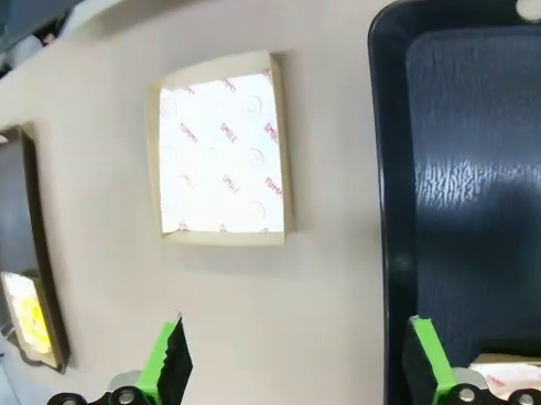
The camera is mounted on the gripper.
Q: does the surface at x=68, y=57 sit further than 20 centimeters away from the lens
A: yes
Q: What's the front-to-back distance from the surface at x=279, y=299 to the surface at x=85, y=26, relative to the camera, in cm? Use a full sentence.
A: With the surface at x=279, y=299 set to zero depth, the surface at x=85, y=26 sits at 8.9 centimeters.
Q: Is there an empty paper-lined box in view?
A: yes
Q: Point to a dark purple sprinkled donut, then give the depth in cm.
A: I can't see the dark purple sprinkled donut here.
